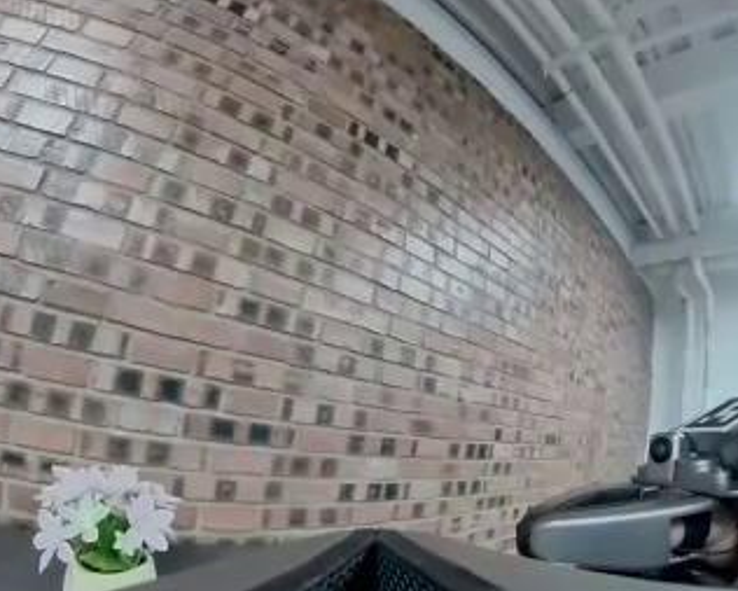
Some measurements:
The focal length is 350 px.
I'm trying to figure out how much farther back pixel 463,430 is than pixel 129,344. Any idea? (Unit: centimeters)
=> Compared with pixel 129,344, pixel 463,430 is farther from the lens by 44.7cm.
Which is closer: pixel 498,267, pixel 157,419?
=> Out of pixel 498,267 and pixel 157,419, closest to the camera is pixel 157,419.
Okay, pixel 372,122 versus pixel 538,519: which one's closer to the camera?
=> Of pixel 372,122 and pixel 538,519, the camera is closer to pixel 538,519.
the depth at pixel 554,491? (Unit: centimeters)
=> From where the picture was taken, pixel 554,491 is about 131.9cm away.
